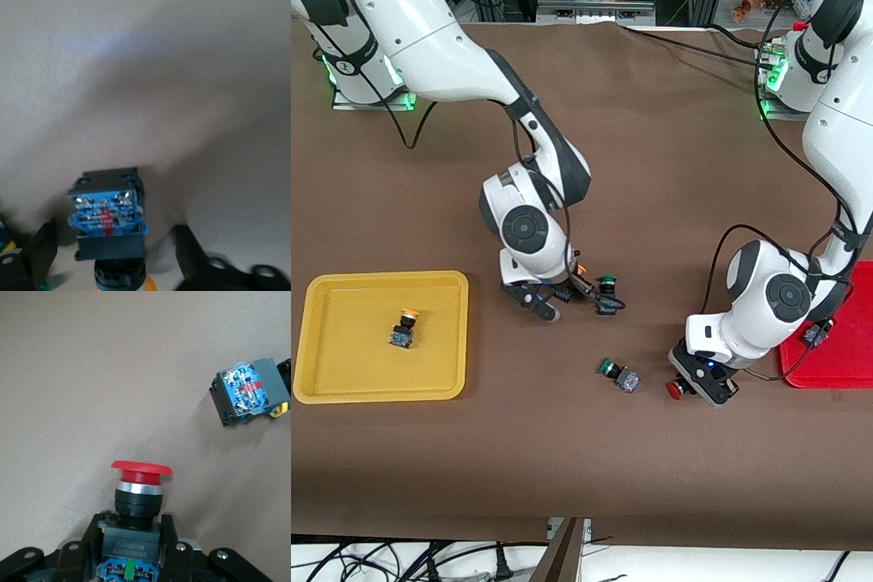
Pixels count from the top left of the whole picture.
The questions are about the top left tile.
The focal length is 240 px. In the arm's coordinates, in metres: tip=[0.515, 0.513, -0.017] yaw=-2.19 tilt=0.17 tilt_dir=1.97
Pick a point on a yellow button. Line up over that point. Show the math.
Yellow button: at (107, 221)
Going straight down, the gripper lands at: (118, 231)
Offset right in the image ≈ 0.002 m
Offset up in the image ≈ 0.036 m
Image right, in the arm's axes = (cos(yaw), sin(yaw)) = (cos(-2.19), sin(-2.19)) = (-0.580, -0.814)
Image up, in the arm's axes = (-sin(yaw), cos(yaw)) = (0.814, -0.580)
Move = offset right × image right + offset up × image up = 0.002 × (-0.580, -0.814) + 0.036 × (0.814, -0.580) = (0.028, -0.023) m
Target = tip + move = (0.515, 0.513) + (0.028, -0.023) = (0.543, 0.490) m
Length of the move = √(0.028² + (-0.023)²) = 0.036 m
Lined up before moving (within 0.02 m)? 0.036 ≥ 0.02, so no
